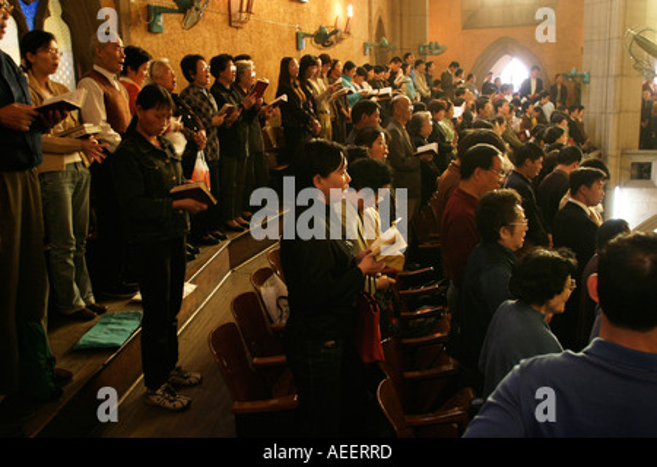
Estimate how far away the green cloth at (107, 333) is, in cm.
319.5
